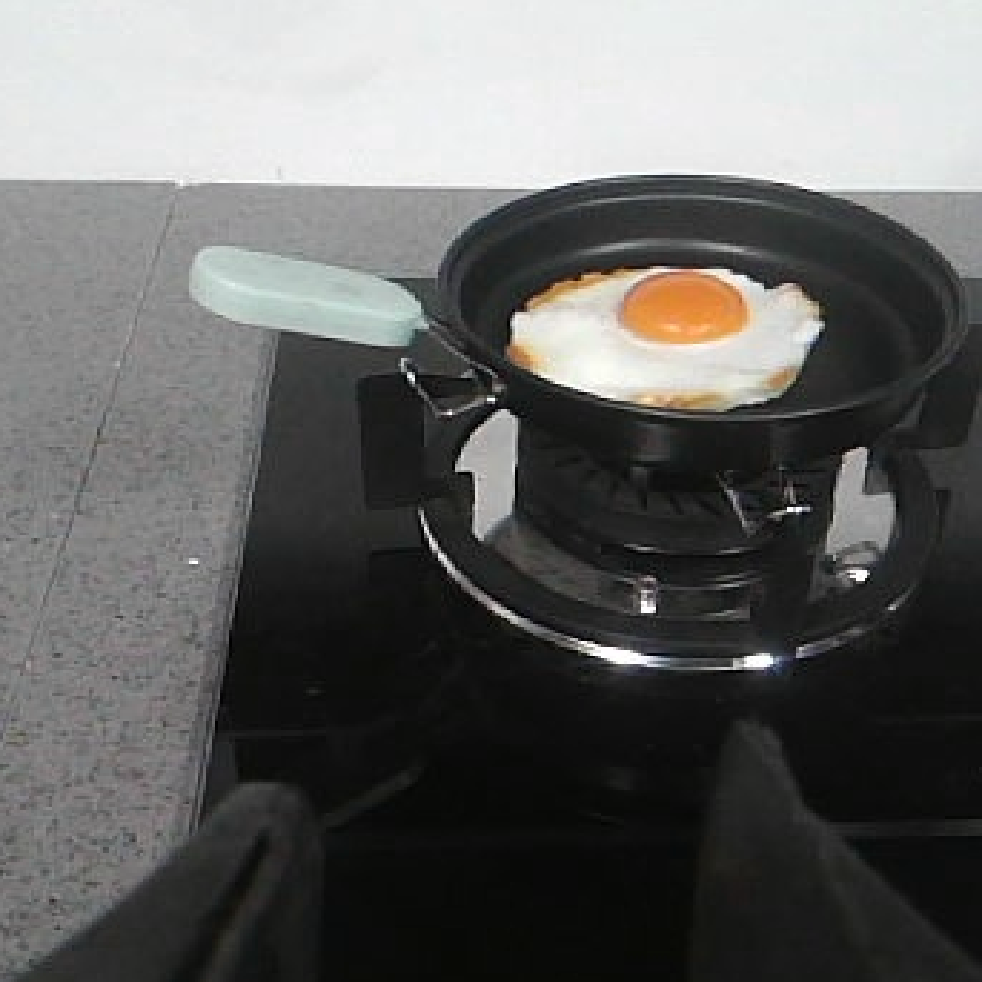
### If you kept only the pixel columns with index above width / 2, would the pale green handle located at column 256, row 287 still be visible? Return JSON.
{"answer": "no"}

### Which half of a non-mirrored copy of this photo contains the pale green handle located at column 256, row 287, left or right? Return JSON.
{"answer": "left"}

